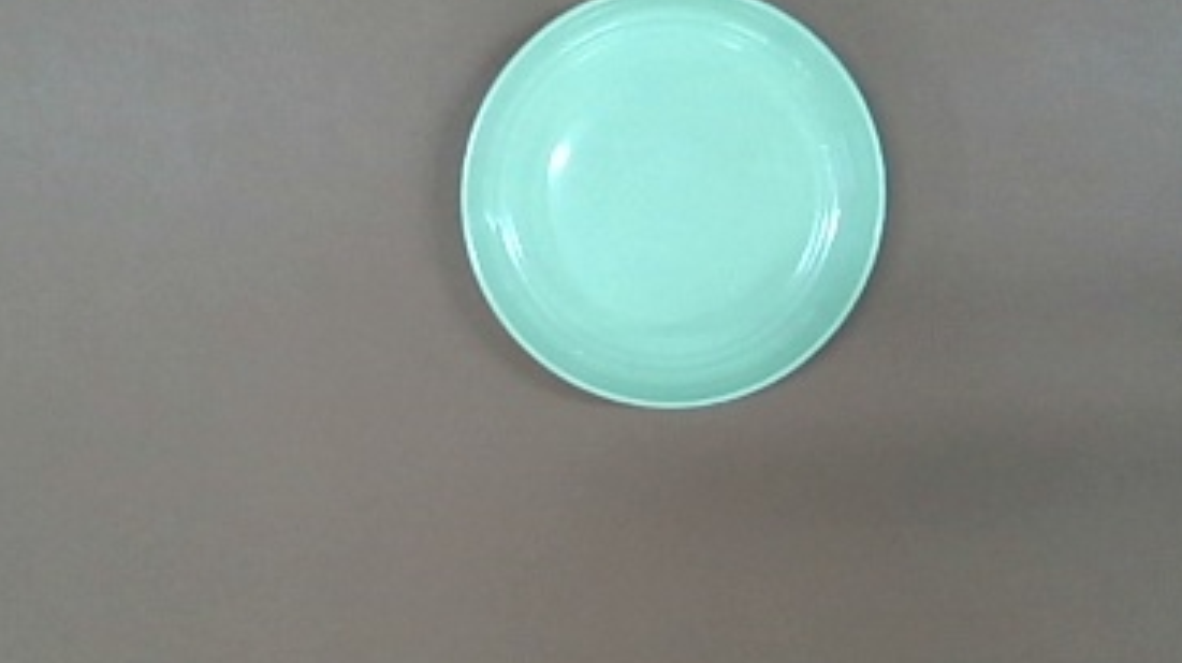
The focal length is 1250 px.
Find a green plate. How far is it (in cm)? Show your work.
Position in the image: (674, 175)
Opposite edges: (462, 196), (884, 196)
Size in the image = 884 - 462 = 422 px
True size ~ 19.9 cm
Distance = focal length * true size / size in the image = 1250 * 19.9 / 422 = 58.9 cm
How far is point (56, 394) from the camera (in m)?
0.623
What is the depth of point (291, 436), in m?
0.627
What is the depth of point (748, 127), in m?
0.605
